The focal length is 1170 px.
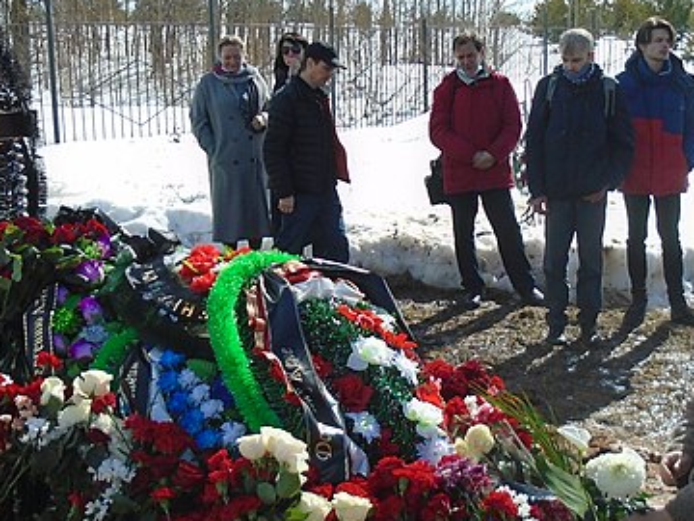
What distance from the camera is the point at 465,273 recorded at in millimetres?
8301

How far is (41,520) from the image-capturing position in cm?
339

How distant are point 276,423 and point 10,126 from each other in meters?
1.94

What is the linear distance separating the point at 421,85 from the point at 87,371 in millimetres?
17349

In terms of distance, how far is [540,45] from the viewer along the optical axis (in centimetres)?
2505

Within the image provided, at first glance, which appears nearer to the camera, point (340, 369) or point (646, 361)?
point (340, 369)

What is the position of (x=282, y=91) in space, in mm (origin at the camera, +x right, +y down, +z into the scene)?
(-390, -1024, 7151)

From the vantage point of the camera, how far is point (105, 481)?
328cm

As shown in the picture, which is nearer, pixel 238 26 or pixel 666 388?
pixel 666 388

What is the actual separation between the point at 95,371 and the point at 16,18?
14.1m

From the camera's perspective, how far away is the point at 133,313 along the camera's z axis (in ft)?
12.4

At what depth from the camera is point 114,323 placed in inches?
151

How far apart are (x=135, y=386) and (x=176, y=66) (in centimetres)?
1493

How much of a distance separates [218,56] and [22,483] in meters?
4.77

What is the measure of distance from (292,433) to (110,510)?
541 mm

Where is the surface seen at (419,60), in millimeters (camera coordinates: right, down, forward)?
(1330, -3651, 21445)

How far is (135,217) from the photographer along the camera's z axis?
383 inches

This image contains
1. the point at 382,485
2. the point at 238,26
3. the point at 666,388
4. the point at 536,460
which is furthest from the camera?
the point at 238,26

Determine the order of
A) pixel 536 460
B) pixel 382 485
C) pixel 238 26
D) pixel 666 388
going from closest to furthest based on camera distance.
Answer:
pixel 382 485
pixel 536 460
pixel 666 388
pixel 238 26

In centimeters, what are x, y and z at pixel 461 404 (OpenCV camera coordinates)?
(37, 46, 376)

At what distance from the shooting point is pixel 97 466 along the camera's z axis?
10.9 feet

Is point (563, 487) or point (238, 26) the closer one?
point (563, 487)

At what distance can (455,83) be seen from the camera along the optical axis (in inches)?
308
